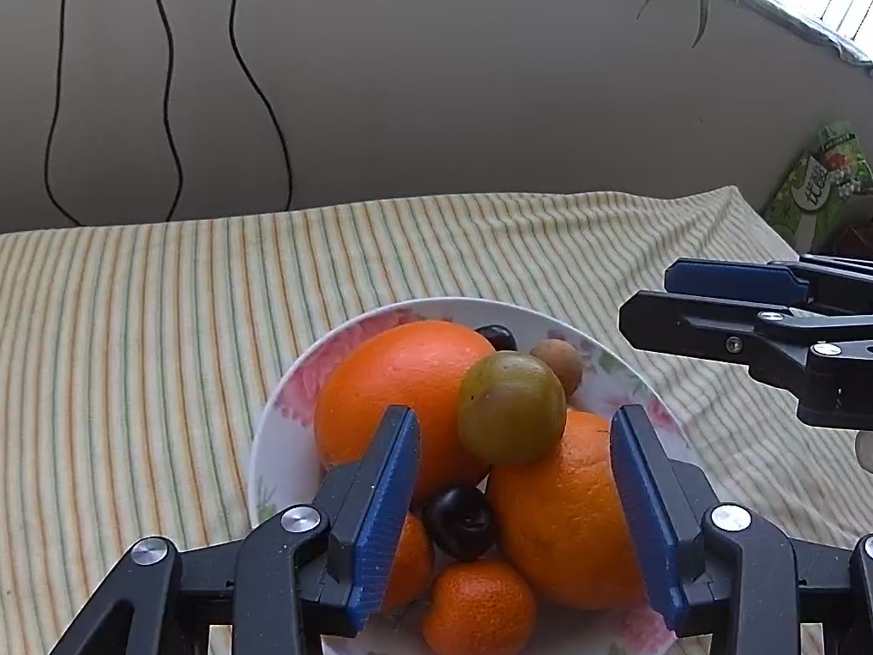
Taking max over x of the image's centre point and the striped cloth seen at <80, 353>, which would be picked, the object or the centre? the centre
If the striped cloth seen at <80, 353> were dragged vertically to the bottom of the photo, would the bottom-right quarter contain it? no
